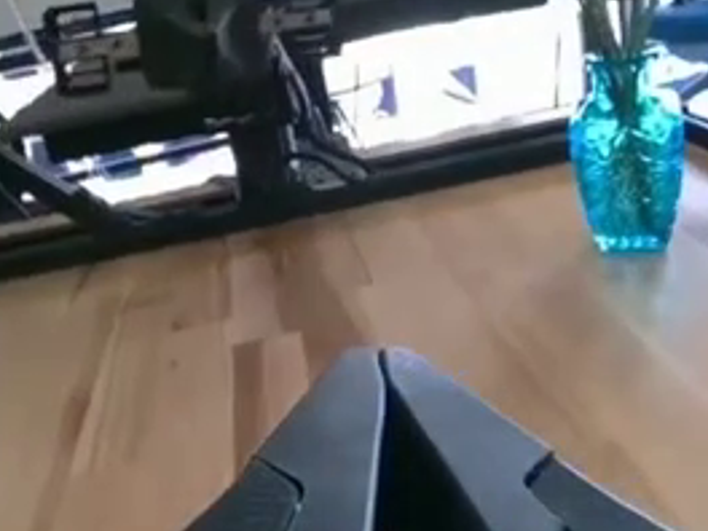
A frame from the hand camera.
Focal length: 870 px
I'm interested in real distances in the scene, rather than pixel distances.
From point x=559, y=261 to point x=205, y=478 it is 0.29 m.
Point x=382, y=264 lies at roughly 0.63 m from the camera.
Of point x=207, y=234 and point x=419, y=307, the camera is closer to point x=419, y=307.
In the real scene, point x=207, y=234 and point x=419, y=307 are separated by 0.27 m, point to point.
When point x=17, y=304 and point x=124, y=449 are compared by camera distance, the farther is point x=17, y=304.
Of point x=559, y=261 and point x=205, y=478, the camera is farther from point x=559, y=261.
